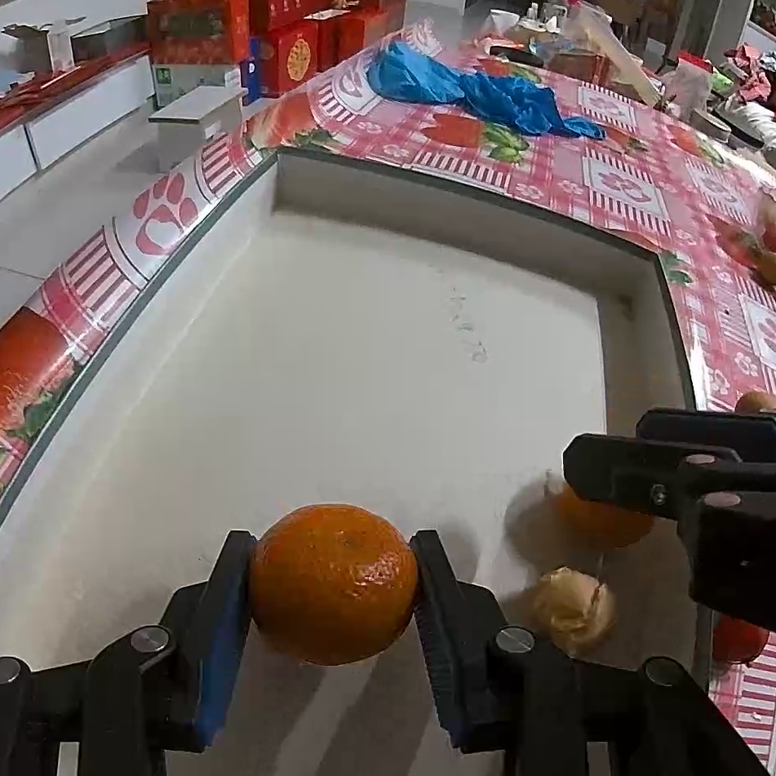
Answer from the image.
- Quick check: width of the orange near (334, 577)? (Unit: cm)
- around 3.5 centimeters
